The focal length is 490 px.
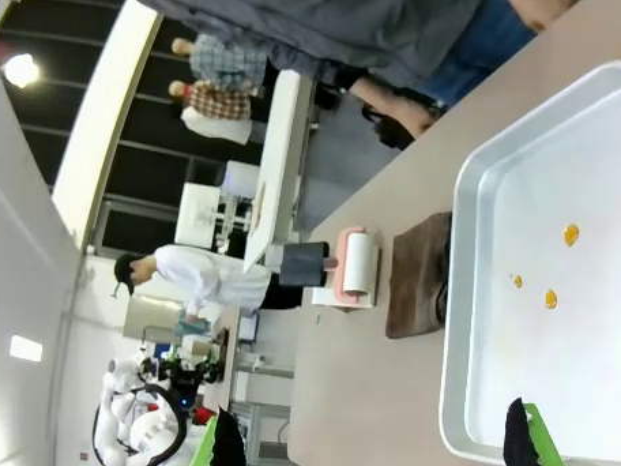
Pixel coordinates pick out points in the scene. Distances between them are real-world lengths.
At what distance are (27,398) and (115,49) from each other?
4395mm

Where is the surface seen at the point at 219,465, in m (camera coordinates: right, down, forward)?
(-0.025, 0.061, 0.120)

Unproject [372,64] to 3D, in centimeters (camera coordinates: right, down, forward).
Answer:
(10.1, -28.7, 81.0)

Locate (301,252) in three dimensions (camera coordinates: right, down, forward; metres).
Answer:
(-0.017, 0.036, 0.910)

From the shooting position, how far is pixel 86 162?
224.88 inches

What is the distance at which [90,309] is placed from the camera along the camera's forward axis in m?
5.73

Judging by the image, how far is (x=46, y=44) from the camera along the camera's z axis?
18.203 ft

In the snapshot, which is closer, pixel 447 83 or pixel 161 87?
pixel 447 83

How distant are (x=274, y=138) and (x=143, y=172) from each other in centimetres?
424.6

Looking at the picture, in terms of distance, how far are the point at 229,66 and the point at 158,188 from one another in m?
2.19

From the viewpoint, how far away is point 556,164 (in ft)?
1.50

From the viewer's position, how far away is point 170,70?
6377 mm

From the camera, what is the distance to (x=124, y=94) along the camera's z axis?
595.9 centimetres

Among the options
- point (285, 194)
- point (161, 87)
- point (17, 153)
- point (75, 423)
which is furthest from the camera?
point (161, 87)

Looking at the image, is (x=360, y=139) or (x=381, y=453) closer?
(x=381, y=453)

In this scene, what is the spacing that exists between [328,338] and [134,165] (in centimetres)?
572.7

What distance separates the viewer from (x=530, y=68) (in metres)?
0.53

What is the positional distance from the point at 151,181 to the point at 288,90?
4203 mm

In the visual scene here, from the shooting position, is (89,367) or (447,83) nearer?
(447,83)

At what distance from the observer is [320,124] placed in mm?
4655

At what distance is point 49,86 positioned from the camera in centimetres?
554.5

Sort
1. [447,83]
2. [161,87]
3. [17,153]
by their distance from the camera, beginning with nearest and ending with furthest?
[447,83], [17,153], [161,87]

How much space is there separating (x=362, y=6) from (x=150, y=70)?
20.740 ft
